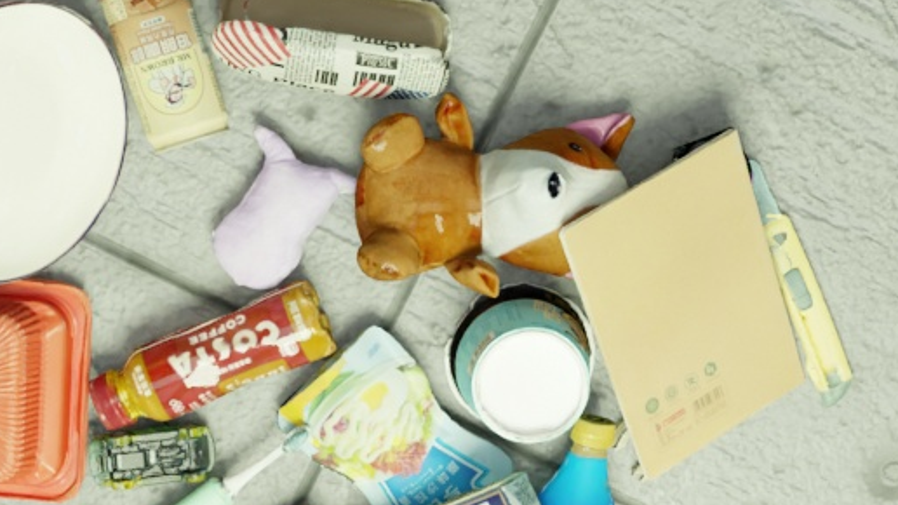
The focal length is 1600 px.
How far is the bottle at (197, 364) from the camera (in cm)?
114.0
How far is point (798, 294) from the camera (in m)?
1.147
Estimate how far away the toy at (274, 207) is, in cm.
112.6
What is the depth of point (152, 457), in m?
1.147
